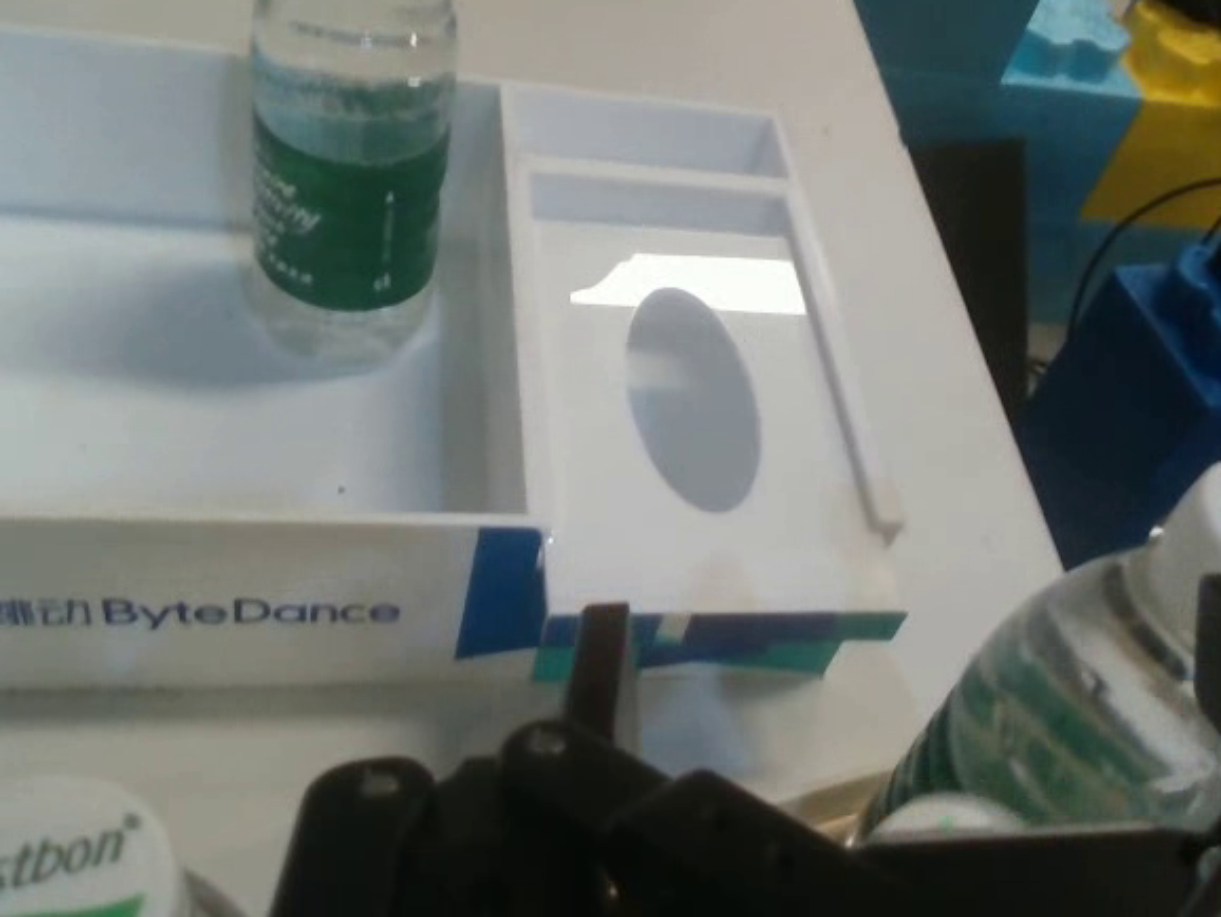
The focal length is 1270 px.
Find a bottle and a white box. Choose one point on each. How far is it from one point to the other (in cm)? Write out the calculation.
Bottle: pixel (353, 17), depth ≈ 35.7 cm
White box: pixel (233, 514), depth ≈ 31.6 cm
Offset across the image ≈ 13.6 cm
Depth offset = 35.7 − 31.6 = 4.1 cm
Distance = √(offset across the image² + depth offset²) = √(13.6² + 4.1²) = 14.2 cm
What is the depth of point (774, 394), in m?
0.39
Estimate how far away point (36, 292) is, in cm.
44.5
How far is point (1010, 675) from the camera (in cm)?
27.9
